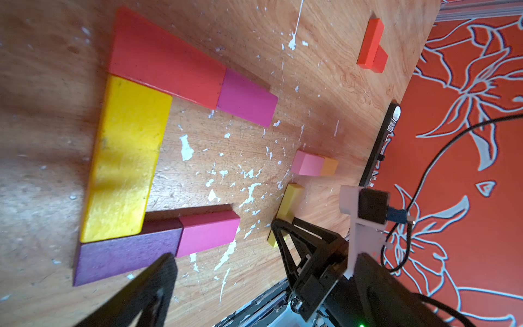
The breadth of the red block seen at (166, 59) is about 2.9 cm.
Looking at the red block seen at (166, 59) and the magenta block seen at (246, 97), the camera sits closer to the red block.
